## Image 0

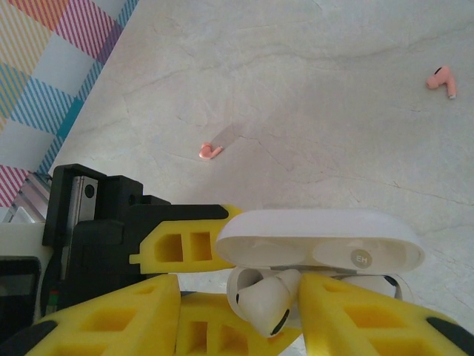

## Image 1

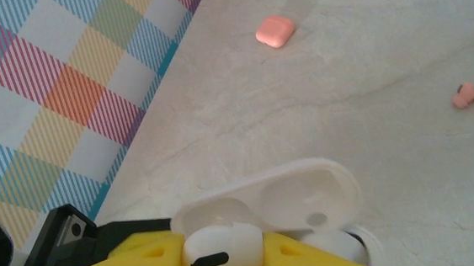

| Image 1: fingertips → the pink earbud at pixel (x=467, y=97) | 11 inches |
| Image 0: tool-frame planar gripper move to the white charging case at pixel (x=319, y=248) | right by 1 inch, up by 1 inch |
